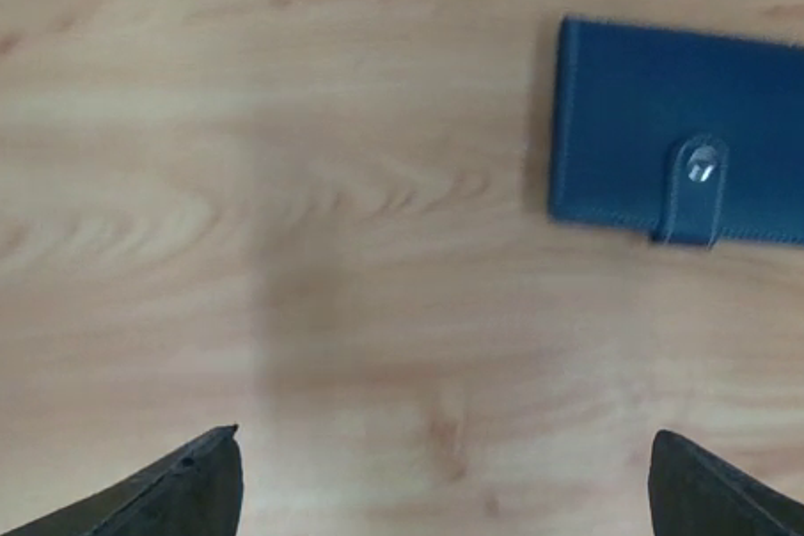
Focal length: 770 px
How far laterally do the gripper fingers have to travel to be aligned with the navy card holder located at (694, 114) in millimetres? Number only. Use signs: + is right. 89
